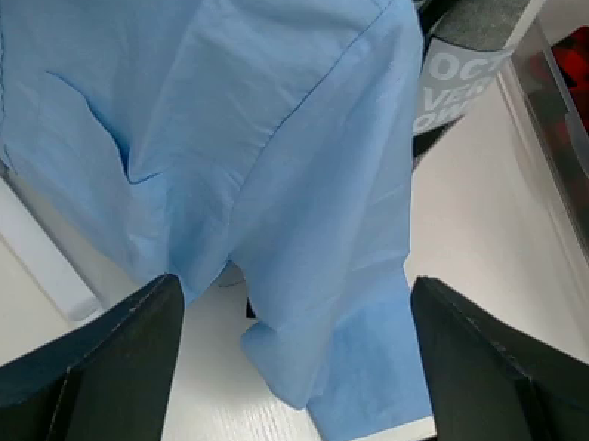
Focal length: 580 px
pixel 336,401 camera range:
53.9 centimeters.
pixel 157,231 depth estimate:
34.2 centimeters.
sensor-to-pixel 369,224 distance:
36.1 centimeters.
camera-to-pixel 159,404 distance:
12.9 centimeters.
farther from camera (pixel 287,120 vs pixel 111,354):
Pixel 287,120.
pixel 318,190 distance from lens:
28.5 centimeters.
